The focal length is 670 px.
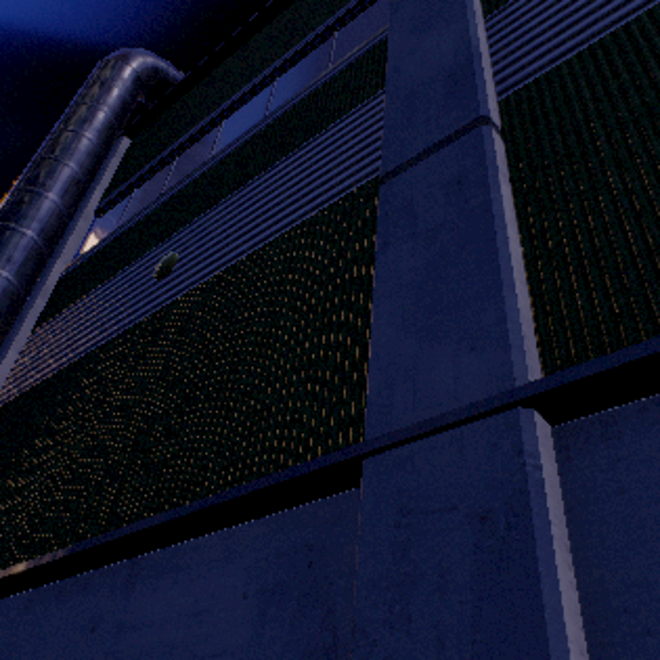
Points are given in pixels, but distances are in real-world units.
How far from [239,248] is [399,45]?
8.55ft

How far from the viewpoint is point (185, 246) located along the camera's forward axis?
8.01 meters

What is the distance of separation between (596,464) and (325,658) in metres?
1.59

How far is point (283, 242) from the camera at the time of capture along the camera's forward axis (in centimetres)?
629

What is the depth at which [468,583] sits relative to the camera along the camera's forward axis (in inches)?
111

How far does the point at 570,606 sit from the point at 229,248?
523cm

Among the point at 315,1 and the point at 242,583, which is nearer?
the point at 242,583

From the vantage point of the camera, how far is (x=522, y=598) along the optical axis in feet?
8.68

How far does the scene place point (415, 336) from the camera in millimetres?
3928

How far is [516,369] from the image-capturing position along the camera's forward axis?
10.9 feet

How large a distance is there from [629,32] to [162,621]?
5.01 m

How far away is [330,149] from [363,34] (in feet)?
8.78

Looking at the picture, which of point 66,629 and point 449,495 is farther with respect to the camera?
point 66,629

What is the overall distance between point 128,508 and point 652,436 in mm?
3979

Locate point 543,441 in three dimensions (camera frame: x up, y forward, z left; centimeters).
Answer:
(-49, 311, -96)

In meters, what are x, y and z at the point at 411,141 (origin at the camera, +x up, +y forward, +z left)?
(1.52, 5.31, -0.64)

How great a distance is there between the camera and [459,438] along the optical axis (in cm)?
328

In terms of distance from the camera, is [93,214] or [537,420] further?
[93,214]

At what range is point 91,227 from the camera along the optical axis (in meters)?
12.1

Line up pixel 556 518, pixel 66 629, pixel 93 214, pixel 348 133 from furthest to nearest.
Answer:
pixel 93 214 > pixel 348 133 > pixel 66 629 > pixel 556 518

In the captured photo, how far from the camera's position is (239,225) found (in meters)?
7.25

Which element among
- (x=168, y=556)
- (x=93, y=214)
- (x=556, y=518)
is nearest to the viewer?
(x=556, y=518)

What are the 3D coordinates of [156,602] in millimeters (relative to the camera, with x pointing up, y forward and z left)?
(-1776, 4456, 1154)
